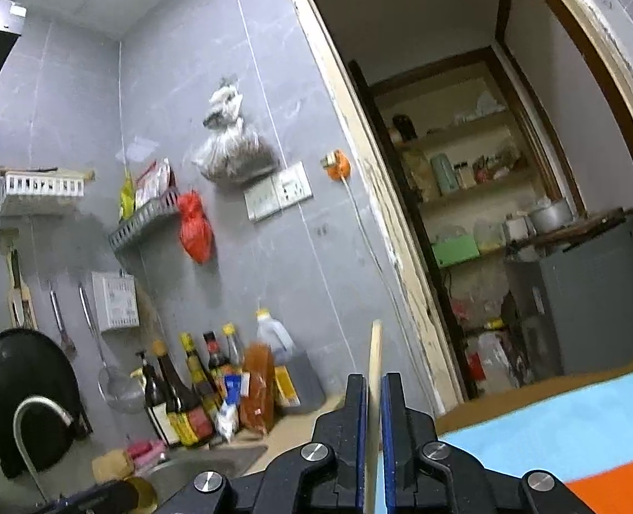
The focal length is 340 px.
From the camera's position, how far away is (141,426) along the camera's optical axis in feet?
2.53

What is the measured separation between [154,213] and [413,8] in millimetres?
1549

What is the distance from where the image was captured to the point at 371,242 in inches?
29.23

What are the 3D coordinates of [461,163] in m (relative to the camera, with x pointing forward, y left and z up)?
(1.894, -0.857, 0.587)

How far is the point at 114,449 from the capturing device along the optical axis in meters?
0.61

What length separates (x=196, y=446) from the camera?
69.6cm

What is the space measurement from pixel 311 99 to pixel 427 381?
724 mm

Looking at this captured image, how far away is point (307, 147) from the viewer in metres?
0.79

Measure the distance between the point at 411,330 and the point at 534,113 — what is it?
1.63 meters

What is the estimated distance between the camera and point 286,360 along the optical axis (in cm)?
72.0

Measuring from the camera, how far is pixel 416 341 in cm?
71.2

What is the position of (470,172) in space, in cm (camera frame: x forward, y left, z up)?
(185.2, -89.5, 52.8)

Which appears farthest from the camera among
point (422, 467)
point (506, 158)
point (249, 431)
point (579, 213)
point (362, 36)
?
point (506, 158)

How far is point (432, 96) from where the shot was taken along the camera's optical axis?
1948 millimetres

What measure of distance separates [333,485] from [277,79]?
920mm

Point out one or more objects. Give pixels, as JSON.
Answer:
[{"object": "pale wooden chopstick", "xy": [374, 350]}]

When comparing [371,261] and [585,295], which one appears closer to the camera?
[371,261]

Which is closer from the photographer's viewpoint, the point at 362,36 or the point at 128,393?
the point at 128,393
